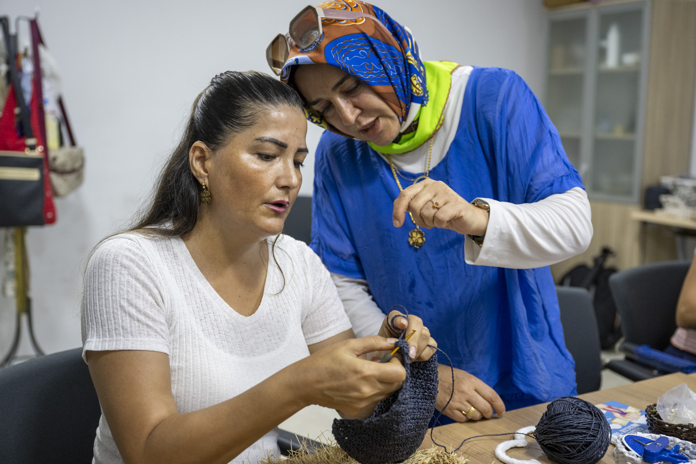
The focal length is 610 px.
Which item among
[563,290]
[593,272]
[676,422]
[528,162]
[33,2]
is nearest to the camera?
[676,422]

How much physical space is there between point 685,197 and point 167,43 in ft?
10.6

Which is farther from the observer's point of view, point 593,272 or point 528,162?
point 593,272

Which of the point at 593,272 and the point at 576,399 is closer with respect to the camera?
the point at 576,399

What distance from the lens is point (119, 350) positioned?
995 millimetres

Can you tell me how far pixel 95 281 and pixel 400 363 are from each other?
0.55 meters

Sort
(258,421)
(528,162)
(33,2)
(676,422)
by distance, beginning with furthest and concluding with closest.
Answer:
(33,2)
(528,162)
(676,422)
(258,421)

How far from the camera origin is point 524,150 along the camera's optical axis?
129cm

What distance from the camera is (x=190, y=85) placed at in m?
3.63

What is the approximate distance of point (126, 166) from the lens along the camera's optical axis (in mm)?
3506

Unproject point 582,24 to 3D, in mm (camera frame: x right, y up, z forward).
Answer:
(1799, 1590, 4622)

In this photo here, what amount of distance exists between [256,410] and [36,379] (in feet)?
1.76

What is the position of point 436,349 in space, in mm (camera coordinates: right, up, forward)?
(151, -198, 1025)

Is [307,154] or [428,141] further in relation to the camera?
[428,141]

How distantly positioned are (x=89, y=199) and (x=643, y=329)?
2.87 meters

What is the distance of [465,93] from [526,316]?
52 centimetres

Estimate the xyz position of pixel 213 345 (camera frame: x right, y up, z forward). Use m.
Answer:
(-0.26, -0.22, 1.15)

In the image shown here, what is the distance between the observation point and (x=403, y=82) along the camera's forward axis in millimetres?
1335

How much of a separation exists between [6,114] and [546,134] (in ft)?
7.98

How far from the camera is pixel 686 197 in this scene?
146 inches

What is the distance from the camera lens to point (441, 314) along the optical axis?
1399 mm

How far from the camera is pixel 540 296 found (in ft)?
4.49

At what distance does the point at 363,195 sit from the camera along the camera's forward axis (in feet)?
4.81
